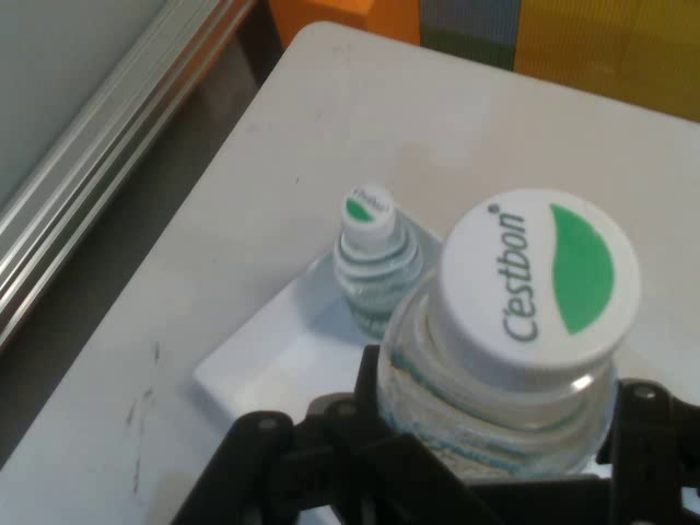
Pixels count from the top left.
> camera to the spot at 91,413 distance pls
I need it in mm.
548 mm.
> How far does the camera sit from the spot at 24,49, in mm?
664 mm.
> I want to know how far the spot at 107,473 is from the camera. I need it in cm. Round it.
52 cm.
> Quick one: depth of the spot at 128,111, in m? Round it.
0.74 m.
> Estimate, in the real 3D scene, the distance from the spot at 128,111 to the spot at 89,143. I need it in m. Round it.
0.06 m.
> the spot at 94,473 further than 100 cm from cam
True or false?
False.
